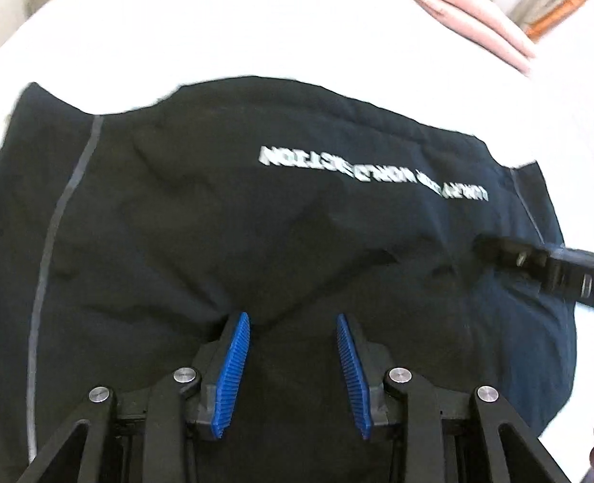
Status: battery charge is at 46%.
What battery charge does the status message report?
46%

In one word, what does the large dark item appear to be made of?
Fabric

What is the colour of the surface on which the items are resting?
White

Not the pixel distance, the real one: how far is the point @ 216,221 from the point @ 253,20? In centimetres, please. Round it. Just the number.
48

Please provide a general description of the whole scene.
A dark item with white lettering and pale seam lines lies spread out on a white surface. Two black gripper fingers with blue ridged pads reach in from the bottom edge, and another dark mechanical part enters from the right. Something pink is partly visible near the top right corner.

